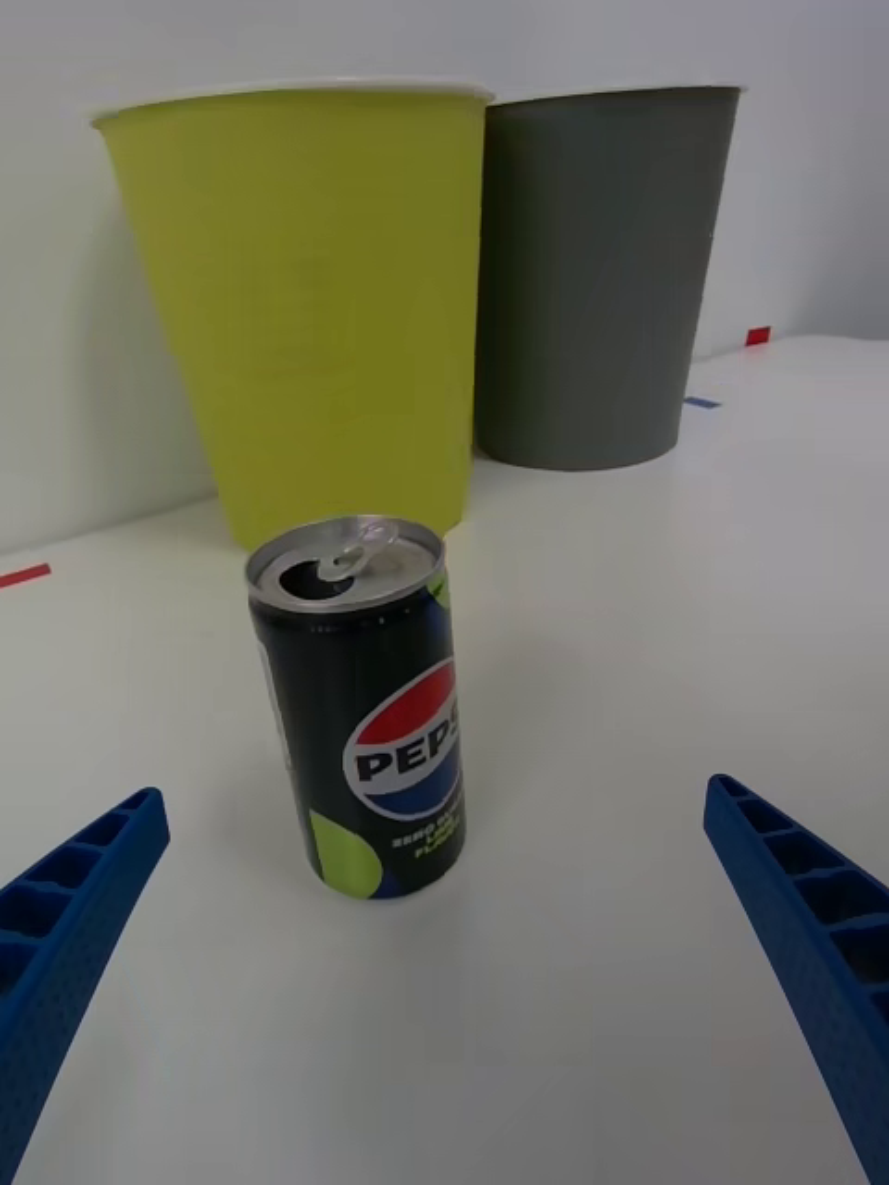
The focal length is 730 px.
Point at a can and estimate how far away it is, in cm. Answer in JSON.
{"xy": [362, 713], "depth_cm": 18.2}
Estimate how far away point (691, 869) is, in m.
0.216
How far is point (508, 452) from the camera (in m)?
0.552
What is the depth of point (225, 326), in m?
0.359
